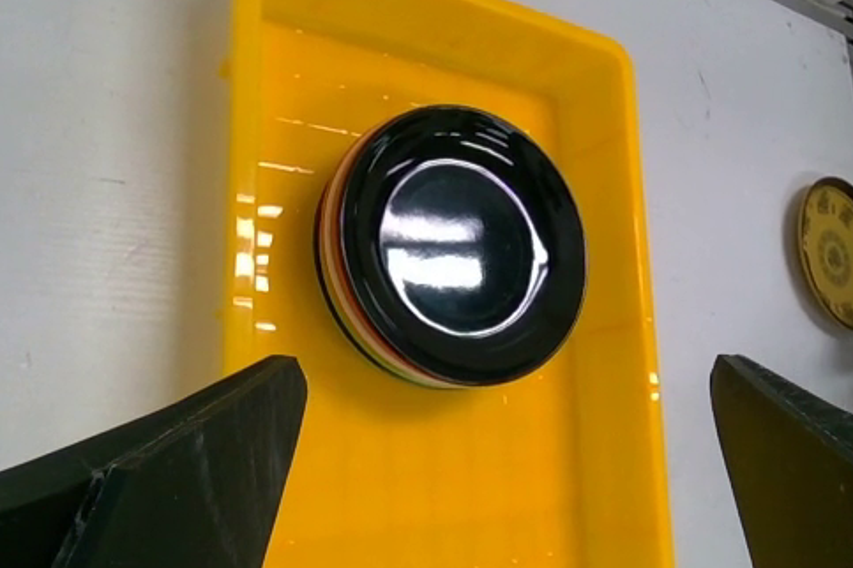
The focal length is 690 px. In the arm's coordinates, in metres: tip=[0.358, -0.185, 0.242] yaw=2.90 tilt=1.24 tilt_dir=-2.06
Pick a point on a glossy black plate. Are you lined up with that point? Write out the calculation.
Glossy black plate: at (460, 242)
Spot straight below the gripper: (245, 432)
Error right in the image ~ 0.087 m
Error up in the image ~ 0.099 m
Image right, in the arm's axes = (cos(yaw), sin(yaw)) = (cos(2.90), sin(2.90)) = (-0.971, 0.239)
Image up, in the arm's axes = (-sin(yaw), cos(yaw)) = (-0.239, -0.971)
Move = error right * image right + error up * image up = 0.087 * (-0.971, 0.239) + 0.099 * (-0.239, -0.971) = (-0.108, -0.075) m
Goal = tip + move = (0.358, -0.185) + (-0.108, -0.075) = (0.250, -0.260) m
Distance to move = sqrt((-0.108)**2 + (-0.075)**2) = 0.131 m
Lined up (within 0.02 m)? 0.131 >= 0.02, so no
